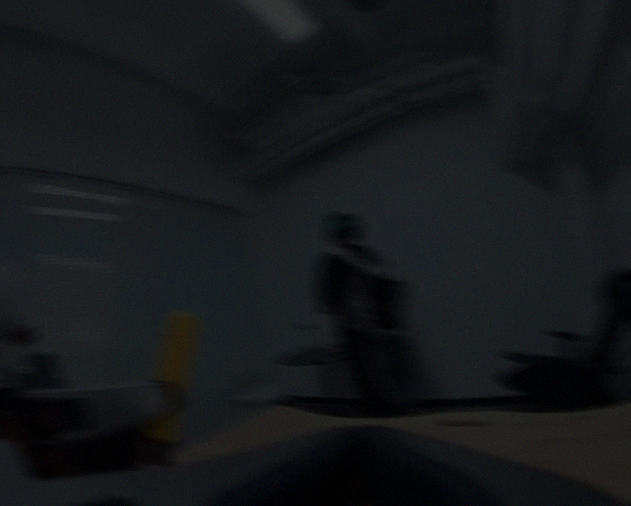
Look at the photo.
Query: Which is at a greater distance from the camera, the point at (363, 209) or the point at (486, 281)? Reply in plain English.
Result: From the camera's viewpoint, the farther of the point at (363, 209) and the point at (486, 281) is the point at (363, 209).
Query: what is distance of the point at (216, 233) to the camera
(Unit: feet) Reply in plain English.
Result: From where the picture was taken, the point at (216, 233) is about 8.6 feet away.
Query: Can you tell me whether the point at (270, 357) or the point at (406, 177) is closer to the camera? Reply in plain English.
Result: Of the point at (270, 357) and the point at (406, 177), the lower depth value goes to the point at (406, 177).
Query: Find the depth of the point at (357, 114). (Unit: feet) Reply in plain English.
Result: The distance between the lens and the point at (357, 114) is 7.1 feet.
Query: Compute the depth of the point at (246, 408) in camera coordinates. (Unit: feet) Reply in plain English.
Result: Measured from the camera, the point at (246, 408) is 6.9 feet away.
